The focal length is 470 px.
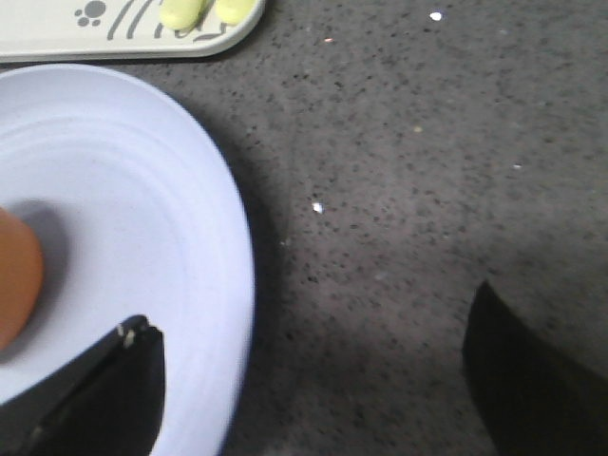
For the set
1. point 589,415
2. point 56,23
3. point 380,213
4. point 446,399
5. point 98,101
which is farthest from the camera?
point 56,23

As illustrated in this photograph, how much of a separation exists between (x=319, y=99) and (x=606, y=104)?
12.0 cm

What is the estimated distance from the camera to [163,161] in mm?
211

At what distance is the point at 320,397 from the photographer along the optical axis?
0.176 meters

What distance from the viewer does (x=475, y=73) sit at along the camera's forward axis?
0.211 m

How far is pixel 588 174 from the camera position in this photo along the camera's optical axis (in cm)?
18.5

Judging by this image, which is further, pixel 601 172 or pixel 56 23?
pixel 56 23

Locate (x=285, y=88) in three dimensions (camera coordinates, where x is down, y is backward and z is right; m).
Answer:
(-0.063, -0.228, -0.008)

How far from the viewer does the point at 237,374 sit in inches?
6.09

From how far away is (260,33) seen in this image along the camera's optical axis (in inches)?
9.60

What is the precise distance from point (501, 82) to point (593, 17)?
51 millimetres

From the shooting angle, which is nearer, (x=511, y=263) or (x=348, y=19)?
(x=511, y=263)

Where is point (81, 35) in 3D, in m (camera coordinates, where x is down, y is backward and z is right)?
(-0.102, -0.265, -0.123)

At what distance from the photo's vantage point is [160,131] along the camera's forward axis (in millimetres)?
207

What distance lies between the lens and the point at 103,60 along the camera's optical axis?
0.260 metres

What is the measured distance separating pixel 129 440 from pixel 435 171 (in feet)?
0.495

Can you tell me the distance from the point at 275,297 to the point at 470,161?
99 mm

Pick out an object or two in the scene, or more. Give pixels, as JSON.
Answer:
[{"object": "orange", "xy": [14, 275]}]
